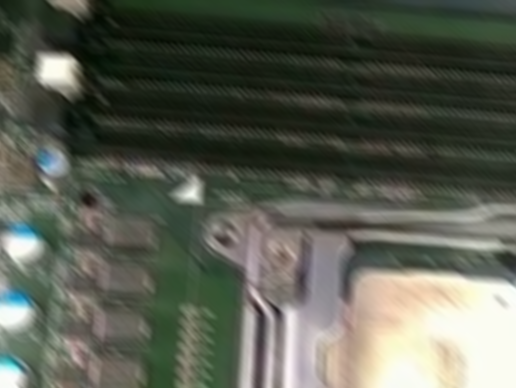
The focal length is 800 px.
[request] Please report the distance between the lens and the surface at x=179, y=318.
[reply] 17.6 cm.
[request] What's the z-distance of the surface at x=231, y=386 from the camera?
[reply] 17.4 cm.
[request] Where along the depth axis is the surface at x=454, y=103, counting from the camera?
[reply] 19.7 cm.
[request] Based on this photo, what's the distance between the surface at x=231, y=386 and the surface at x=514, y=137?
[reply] 9.0 cm.
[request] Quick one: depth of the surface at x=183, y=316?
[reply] 17.7 cm.
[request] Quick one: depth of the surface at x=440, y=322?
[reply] 17.6 cm.
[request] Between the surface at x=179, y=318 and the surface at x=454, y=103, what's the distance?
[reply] 8.4 cm.
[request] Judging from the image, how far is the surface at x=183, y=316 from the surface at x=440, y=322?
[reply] 5.6 cm.
